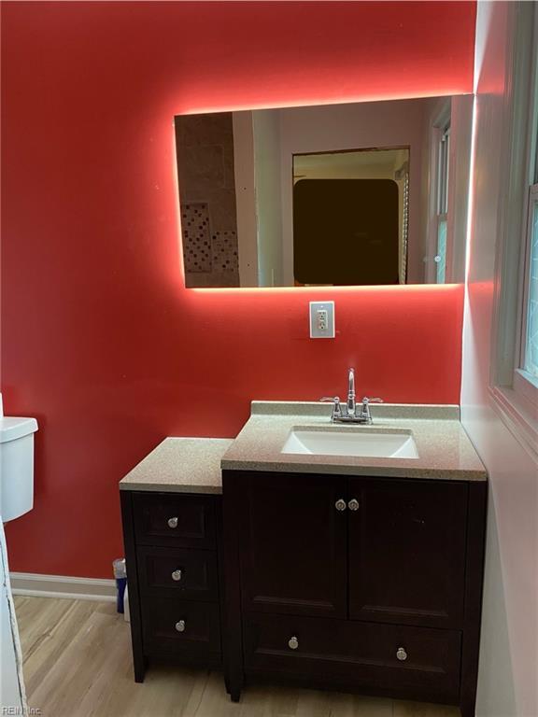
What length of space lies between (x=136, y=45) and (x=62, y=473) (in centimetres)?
176

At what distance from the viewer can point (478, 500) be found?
4.96 ft

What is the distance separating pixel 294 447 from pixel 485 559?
70 cm

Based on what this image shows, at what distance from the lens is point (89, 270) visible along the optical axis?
2.14m

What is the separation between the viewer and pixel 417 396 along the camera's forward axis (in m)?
2.01

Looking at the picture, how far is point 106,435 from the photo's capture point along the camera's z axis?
7.35ft

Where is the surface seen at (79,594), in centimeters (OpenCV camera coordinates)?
(-86, 107, 239)

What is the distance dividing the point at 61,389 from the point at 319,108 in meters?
1.53

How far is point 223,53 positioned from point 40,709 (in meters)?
2.39

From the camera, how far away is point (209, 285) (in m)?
2.03

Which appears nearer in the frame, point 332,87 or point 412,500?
point 412,500

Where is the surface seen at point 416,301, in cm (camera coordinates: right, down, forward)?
(55, -21, 195)

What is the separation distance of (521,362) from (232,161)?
4.08ft

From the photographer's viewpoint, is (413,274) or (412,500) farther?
(413,274)

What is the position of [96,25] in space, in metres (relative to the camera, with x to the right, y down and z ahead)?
(-0.65, -1.26, 1.99)

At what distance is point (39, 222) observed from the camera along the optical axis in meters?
2.15

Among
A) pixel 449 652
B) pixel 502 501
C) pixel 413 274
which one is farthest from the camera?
pixel 413 274

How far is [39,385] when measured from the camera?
2.27m

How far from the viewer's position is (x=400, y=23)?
180 centimetres

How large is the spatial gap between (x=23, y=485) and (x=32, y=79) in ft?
5.35

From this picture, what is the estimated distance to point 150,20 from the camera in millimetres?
1952

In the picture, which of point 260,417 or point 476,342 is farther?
point 260,417

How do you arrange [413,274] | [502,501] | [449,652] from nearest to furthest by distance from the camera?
[502,501], [449,652], [413,274]
